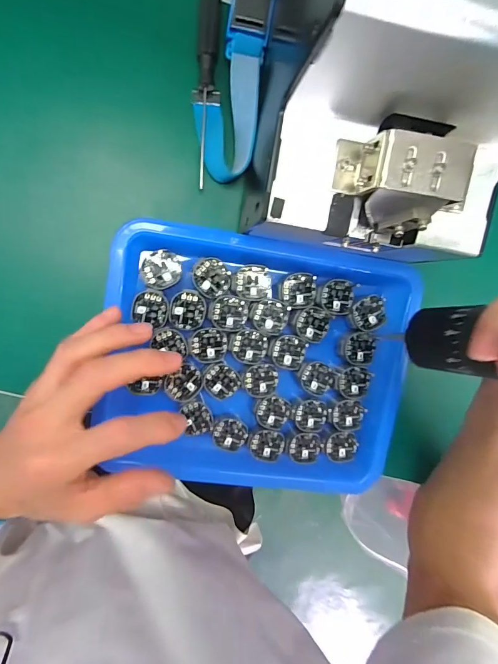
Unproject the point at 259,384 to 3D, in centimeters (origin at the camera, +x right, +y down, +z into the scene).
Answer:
(0.6, 4.0, 26.4)

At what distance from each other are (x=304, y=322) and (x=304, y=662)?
240 millimetres

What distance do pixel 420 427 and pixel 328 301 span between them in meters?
0.157

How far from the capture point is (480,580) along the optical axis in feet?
0.885

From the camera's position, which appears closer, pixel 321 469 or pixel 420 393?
pixel 321 469

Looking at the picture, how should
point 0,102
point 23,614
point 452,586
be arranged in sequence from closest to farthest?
point 23,614
point 452,586
point 0,102

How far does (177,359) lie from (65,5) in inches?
25.18

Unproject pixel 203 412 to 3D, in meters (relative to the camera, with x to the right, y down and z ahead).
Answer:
(-0.035, 0.060, 0.259)

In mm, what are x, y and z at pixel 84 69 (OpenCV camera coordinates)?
(-277, -435, 586)

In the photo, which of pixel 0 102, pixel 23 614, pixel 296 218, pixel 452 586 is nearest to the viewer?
pixel 296 218

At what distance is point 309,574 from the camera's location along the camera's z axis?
1265 mm

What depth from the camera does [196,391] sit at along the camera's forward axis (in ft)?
0.836

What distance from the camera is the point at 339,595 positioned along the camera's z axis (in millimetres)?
1246

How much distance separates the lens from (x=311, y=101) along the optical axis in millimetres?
178

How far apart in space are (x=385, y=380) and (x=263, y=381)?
0.090 meters

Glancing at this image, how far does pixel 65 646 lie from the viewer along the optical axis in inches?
8.29

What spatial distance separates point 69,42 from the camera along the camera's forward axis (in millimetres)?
553

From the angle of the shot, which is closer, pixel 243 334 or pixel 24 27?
pixel 243 334

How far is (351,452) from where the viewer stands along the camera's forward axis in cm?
28.4

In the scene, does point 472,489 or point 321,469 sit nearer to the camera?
point 472,489

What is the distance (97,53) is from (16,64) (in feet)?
0.457

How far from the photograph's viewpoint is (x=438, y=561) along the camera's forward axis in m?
0.283

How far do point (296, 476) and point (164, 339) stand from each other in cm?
14.6
